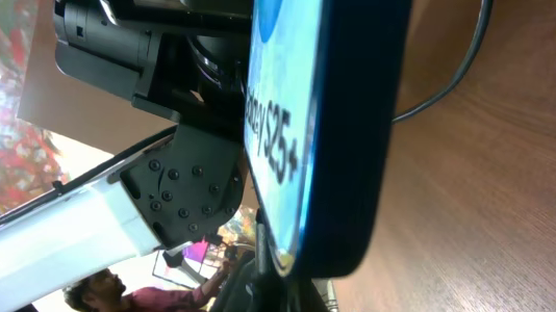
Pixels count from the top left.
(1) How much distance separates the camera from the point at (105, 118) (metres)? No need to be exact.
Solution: About 0.77 m.
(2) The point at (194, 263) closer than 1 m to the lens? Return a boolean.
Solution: False
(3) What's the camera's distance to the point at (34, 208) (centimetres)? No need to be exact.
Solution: About 21 cm.
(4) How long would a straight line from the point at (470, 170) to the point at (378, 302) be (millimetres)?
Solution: About 227 mm.
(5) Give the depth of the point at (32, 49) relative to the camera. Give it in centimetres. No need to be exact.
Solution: About 75 cm.
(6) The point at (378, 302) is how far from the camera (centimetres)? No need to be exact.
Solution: About 49 cm.
